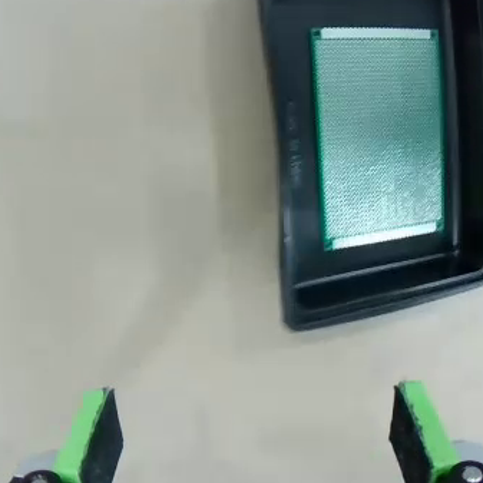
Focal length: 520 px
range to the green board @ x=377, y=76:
27 cm
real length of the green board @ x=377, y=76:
12 cm
